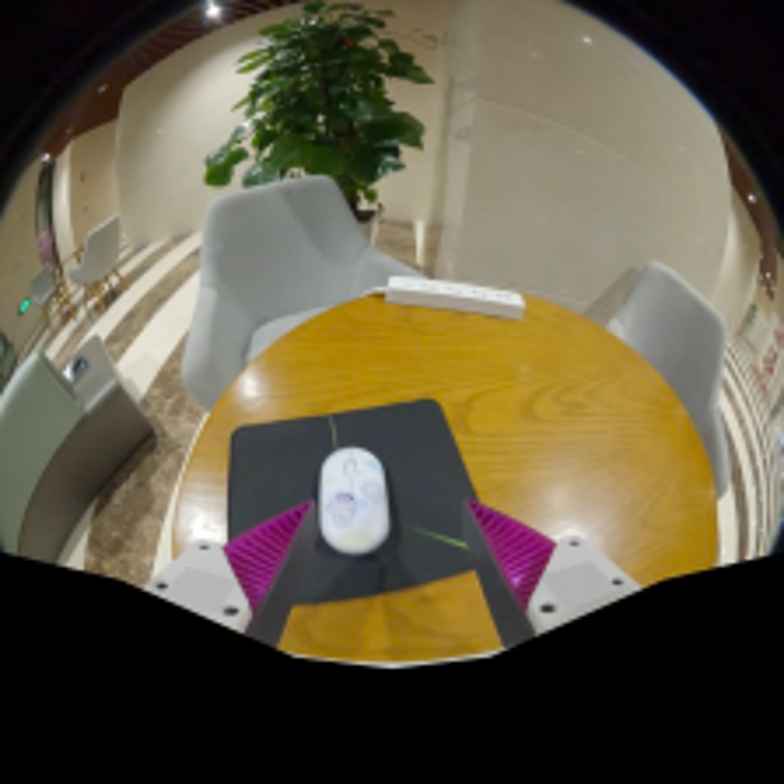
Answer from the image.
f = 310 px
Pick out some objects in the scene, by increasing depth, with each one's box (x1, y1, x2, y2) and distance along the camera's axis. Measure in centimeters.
- white computer mouse: [318, 448, 388, 556]; 24.3 cm
- black mouse pad: [228, 399, 476, 606]; 29.0 cm
- white power strip: [385, 276, 525, 318]; 48.5 cm
- gray chair: [182, 175, 420, 410]; 89.3 cm

